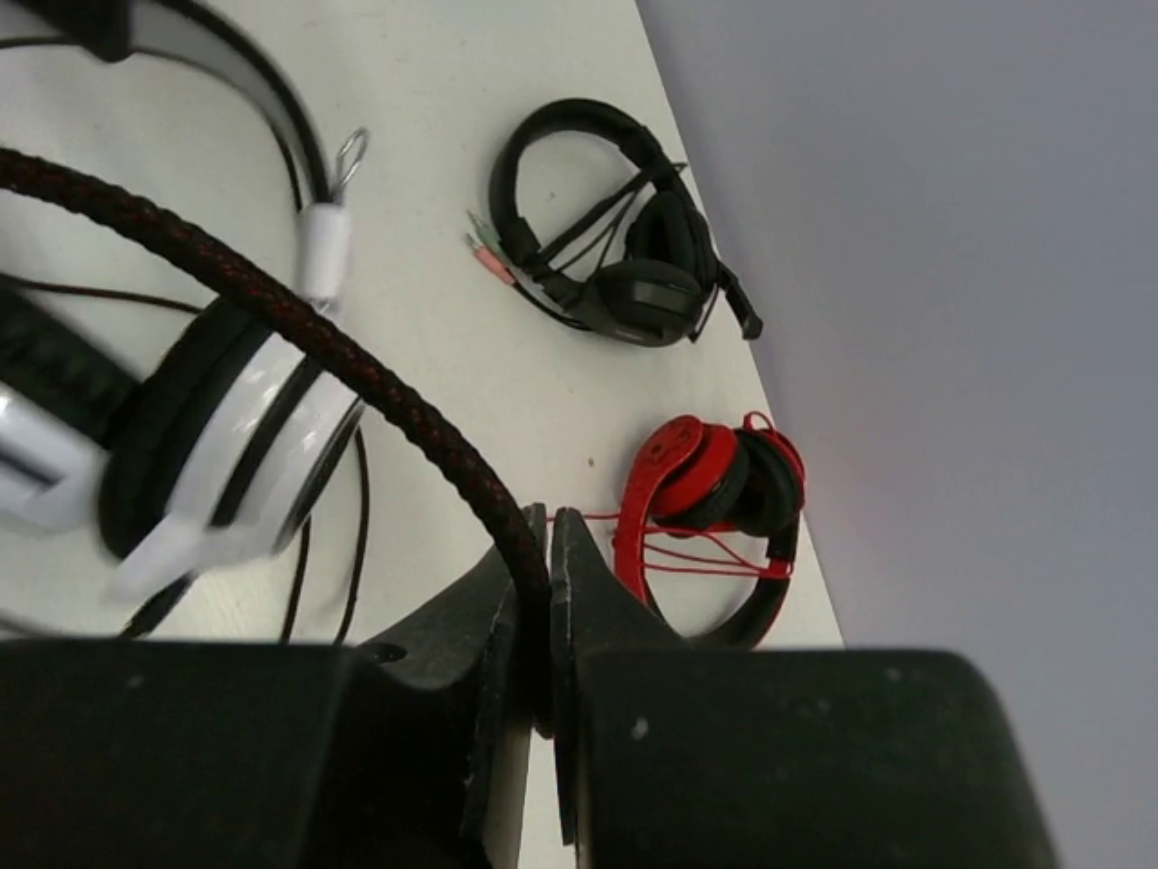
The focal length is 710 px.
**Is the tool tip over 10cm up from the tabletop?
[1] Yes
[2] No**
1

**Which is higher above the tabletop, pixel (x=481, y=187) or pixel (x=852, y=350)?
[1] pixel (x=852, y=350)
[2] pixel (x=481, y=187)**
1

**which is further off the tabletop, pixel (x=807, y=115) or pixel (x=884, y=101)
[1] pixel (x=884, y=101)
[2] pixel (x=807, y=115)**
1

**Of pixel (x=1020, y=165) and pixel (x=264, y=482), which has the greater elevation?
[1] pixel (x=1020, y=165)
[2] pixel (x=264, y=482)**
1

